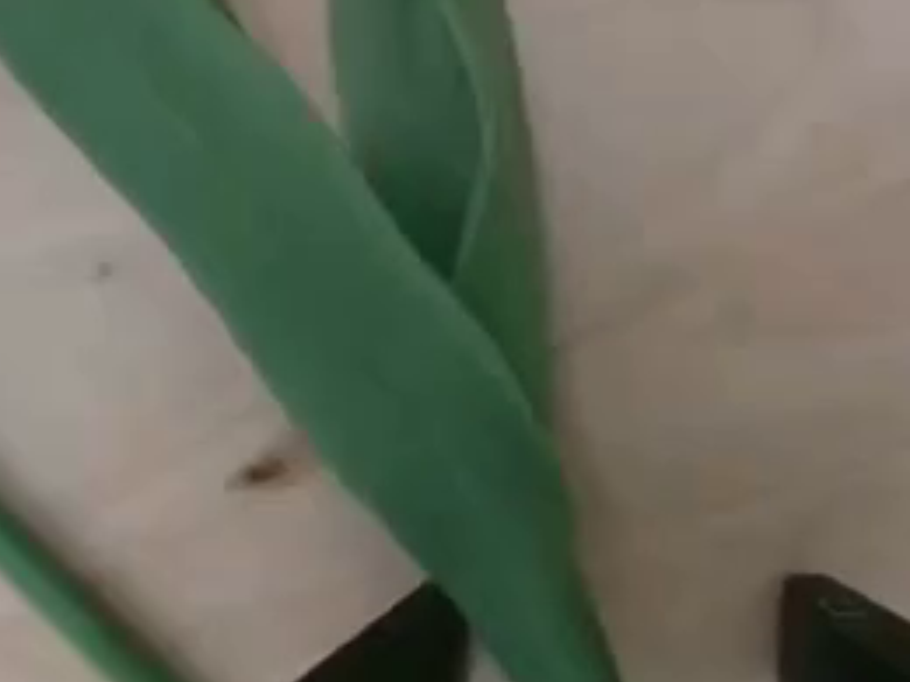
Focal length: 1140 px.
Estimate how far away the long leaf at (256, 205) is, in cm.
9.5
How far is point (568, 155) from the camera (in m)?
0.105
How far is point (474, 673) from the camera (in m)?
0.108
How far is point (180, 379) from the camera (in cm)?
10.8
